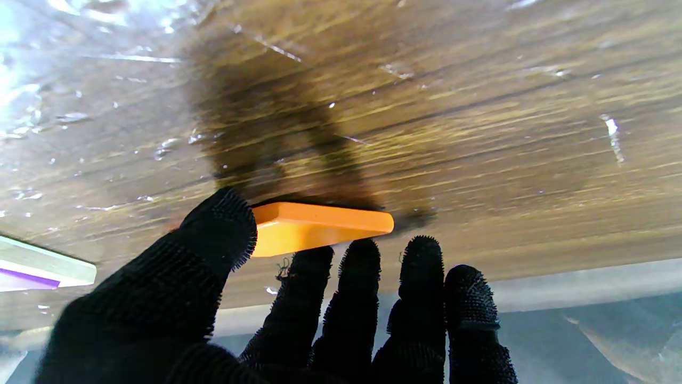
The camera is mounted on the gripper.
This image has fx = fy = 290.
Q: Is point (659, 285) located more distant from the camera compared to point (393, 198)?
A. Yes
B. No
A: A
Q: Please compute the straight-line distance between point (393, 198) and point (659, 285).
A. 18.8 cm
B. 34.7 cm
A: B
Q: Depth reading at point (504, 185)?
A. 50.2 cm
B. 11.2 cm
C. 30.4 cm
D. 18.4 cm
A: B
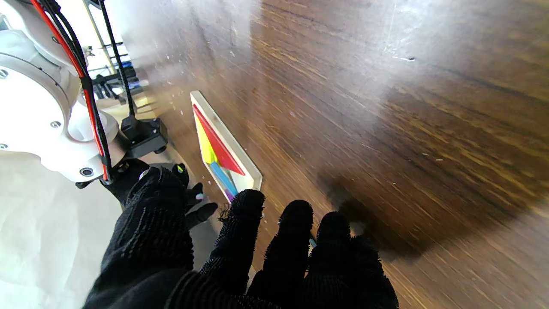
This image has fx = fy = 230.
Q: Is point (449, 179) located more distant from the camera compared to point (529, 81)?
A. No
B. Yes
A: B
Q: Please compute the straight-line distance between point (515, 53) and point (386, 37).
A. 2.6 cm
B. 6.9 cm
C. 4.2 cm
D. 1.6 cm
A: C
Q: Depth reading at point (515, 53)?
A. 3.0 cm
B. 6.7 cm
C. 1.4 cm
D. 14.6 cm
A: B
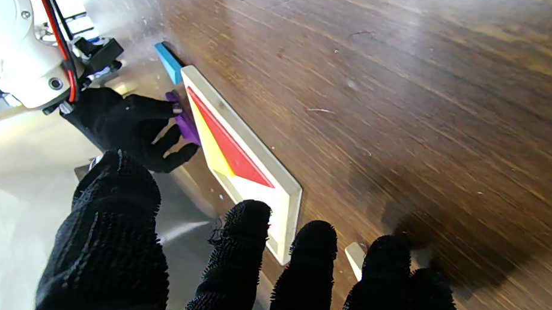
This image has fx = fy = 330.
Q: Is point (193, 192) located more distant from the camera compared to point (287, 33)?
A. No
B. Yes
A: B
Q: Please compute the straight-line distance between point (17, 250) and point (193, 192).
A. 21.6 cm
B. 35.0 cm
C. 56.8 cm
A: B
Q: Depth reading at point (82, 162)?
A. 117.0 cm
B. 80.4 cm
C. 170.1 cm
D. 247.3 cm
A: B
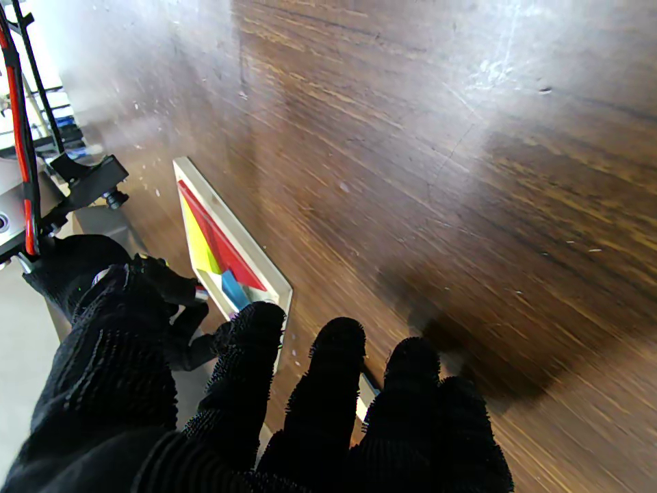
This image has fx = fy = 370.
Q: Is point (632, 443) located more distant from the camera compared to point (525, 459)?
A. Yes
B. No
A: B
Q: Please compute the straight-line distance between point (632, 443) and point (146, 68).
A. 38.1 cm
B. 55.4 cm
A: A
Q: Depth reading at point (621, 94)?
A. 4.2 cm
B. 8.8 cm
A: B
